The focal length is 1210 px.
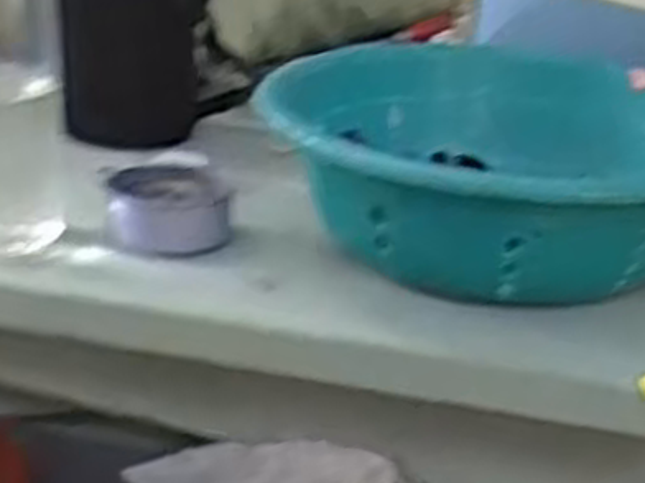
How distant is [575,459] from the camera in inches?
28.86

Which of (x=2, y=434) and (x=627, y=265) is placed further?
(x=2, y=434)

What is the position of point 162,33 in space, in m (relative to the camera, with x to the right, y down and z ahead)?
(-0.102, -0.133, 0.818)

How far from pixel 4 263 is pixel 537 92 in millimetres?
337

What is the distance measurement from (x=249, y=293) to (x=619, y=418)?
195mm

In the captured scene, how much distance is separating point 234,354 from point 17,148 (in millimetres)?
160

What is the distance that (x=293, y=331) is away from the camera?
22.99 inches

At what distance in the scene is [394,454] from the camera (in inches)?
30.42

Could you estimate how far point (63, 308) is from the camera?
61.0cm

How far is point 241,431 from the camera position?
0.78m

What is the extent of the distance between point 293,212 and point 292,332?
16.2 centimetres

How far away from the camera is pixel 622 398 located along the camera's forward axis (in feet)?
1.82

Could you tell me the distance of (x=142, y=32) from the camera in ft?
2.67

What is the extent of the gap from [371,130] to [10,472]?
12.09 inches

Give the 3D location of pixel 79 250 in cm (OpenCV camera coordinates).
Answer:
(-12.7, 0.6, 65.7)

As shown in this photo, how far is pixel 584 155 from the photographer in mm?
764

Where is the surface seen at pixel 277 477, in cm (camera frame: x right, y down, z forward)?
(-2.8, 14.6, 74.2)

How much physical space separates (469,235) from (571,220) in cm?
4.9

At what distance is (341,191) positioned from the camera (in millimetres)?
625

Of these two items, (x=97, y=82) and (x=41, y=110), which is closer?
(x=41, y=110)
